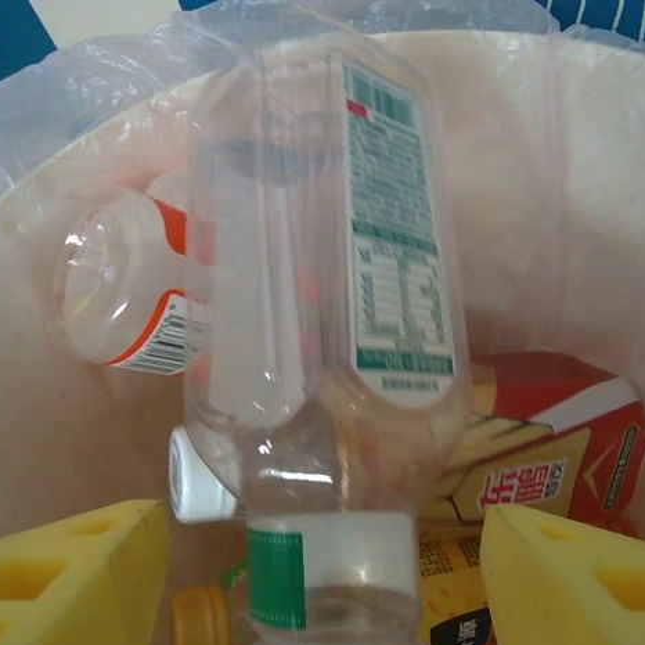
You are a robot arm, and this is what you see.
Q1. To crop the orange cap at pixel [198, 623] out of the photo while keeping the orange-labelled bottle at pixel [126, 296], which edge should you trim from: bottom or top?
A1. bottom

Q2. If I rotate the picture 270 degrees clockwise, is the gripper below or above the orange-labelled bottle at pixel [126, 296]?
A2. above

Q3. Nudging the bin at pixel [623, 209] so it sits nearer the image's vertical centre line means moving it which way, left or right?
A3. left

